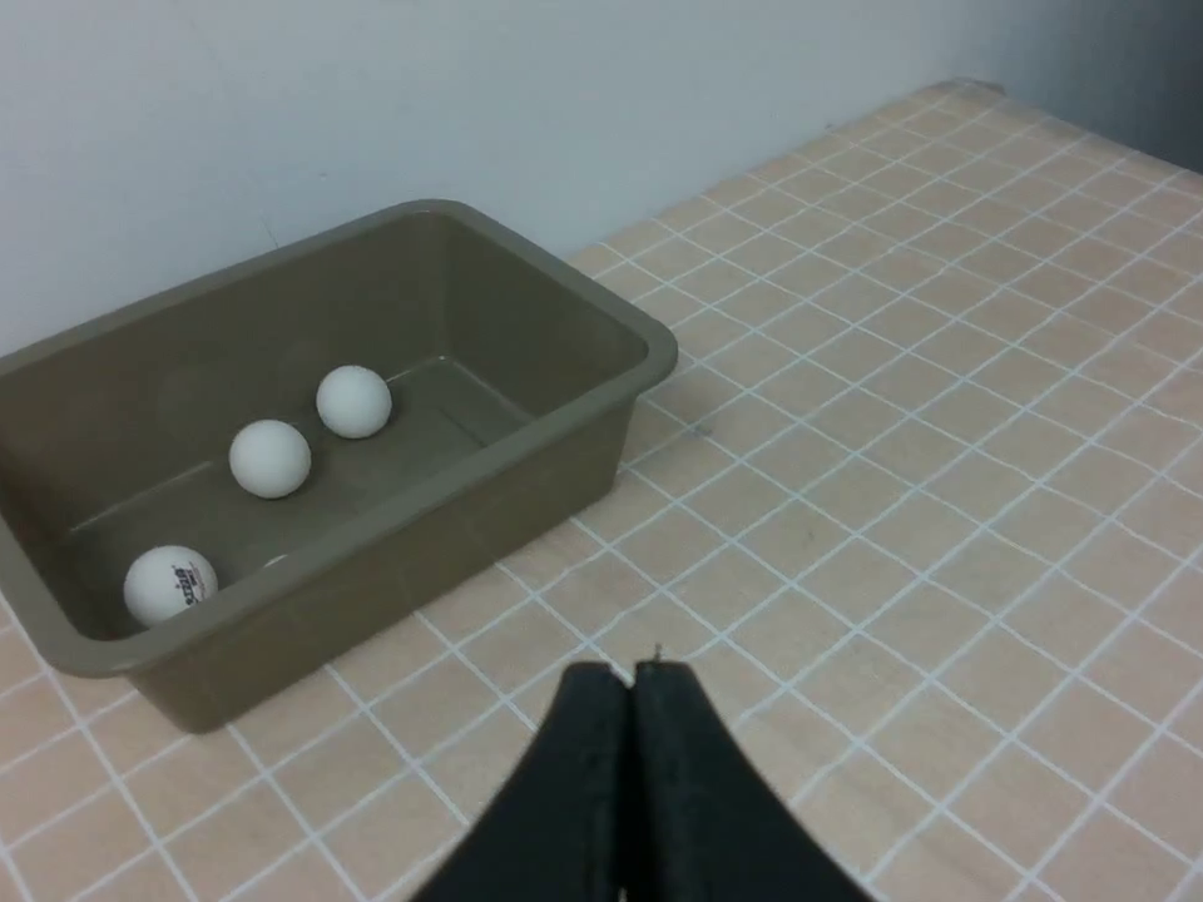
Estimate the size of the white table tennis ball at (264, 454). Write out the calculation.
Real span ≈ 4.1 cm
Endpoints: (241, 430), (297, 487)
Span in pixels = √((297 - 241)² + (487 - 430)²) = 80 px
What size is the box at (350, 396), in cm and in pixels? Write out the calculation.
Real span ≈ 30.5 cm
Endpoints: (6, 599), (569, 268)
Span in pixels = √((569 - 6)² + (599 - 268)²) = 653 px
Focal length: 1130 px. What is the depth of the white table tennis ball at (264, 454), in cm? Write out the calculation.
Distance = focal length · real span / span in pixels = 1130 · 4.1 / 80 = 57.9 cm
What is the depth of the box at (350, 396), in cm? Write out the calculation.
Distance = focal length · real span / span in pixels = 1130 · 30.5 / 653 = 52.8 cm
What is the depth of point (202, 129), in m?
0.575
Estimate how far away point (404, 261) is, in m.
0.654
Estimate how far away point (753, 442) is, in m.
0.647
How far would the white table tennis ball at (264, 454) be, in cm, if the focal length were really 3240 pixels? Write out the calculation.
Distance = focal length · real span / span in pixels = 3240 · 4.1 / 80 = 166.0 cm
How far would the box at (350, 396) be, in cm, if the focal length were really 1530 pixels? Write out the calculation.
Distance = focal length · real span / span in pixels = 1530 · 30.5 / 653 = 71.5 cm
